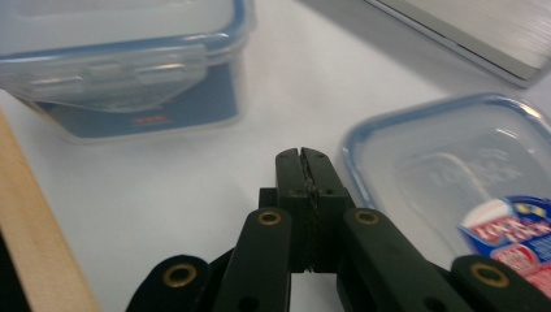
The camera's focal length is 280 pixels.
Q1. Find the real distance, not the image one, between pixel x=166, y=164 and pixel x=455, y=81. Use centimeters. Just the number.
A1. 20.0

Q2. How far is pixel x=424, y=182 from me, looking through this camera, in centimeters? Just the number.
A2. 16.2

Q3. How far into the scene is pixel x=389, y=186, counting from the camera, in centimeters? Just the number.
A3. 16.1

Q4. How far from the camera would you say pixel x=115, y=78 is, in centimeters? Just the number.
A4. 13.1

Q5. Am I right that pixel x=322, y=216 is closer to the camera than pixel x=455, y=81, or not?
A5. yep

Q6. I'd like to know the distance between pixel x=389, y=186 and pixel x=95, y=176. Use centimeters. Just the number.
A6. 16.9

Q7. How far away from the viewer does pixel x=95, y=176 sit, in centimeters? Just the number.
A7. 16.2

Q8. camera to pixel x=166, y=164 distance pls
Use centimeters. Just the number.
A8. 16.5

